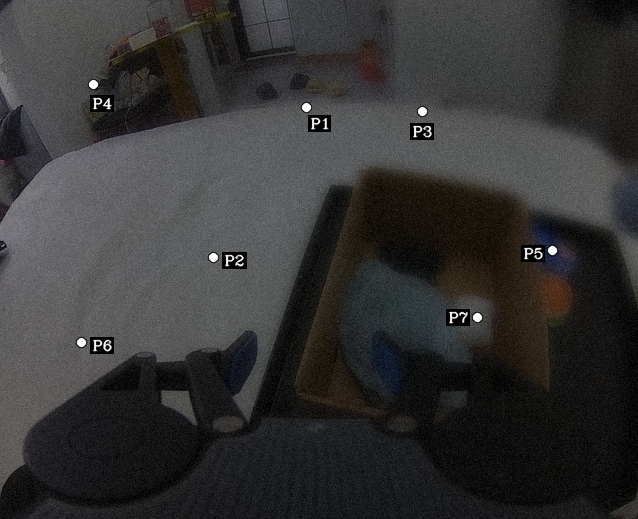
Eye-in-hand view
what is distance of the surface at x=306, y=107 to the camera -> 61.0 cm
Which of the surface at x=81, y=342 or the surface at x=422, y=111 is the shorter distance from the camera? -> the surface at x=81, y=342
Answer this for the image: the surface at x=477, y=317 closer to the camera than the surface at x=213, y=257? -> yes
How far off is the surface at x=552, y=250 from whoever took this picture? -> 27.2 cm
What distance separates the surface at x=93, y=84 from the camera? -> 102.7 cm
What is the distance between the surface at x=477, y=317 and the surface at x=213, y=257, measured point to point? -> 30.9 cm
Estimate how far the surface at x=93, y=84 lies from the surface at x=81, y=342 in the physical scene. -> 158.2 cm
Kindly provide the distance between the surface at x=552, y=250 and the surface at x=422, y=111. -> 43.1 cm
